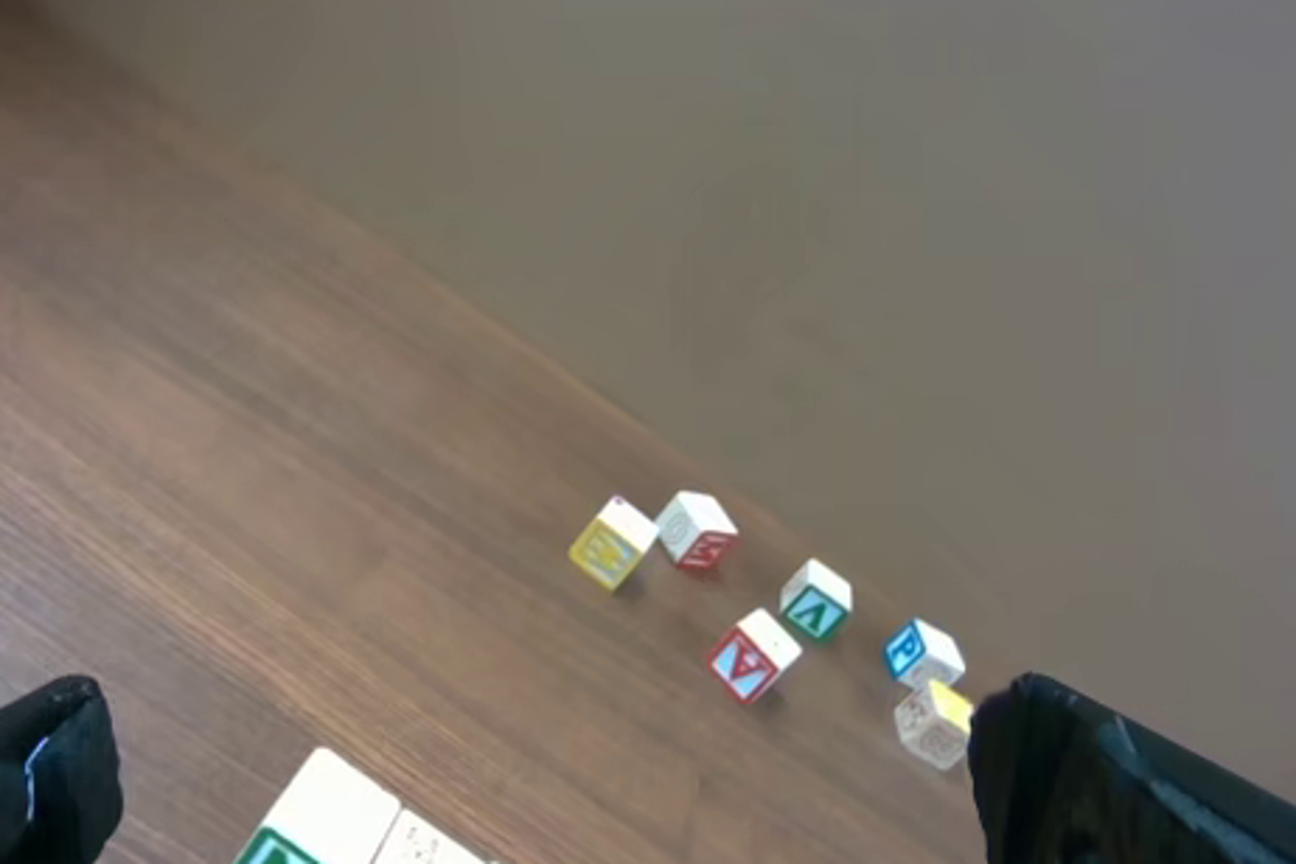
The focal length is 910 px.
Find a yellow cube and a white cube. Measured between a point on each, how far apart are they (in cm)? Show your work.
Yellow cube: pixel (612, 542), depth ≈ 44.8 cm
White cube: pixel (932, 713), depth ≈ 48.2 cm
Difference in the image plane ≈ 19.8 cm
Depth difference = 48.2 - 44.8 = 3.4 cm
Distance = sqrt(difference in the image plane^2 + depth difference^2) = sqrt(19.8^2 + 3.4^2) = 20.1 cm
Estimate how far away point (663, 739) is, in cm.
38.4
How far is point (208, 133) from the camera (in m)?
0.623
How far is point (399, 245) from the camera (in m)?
0.641
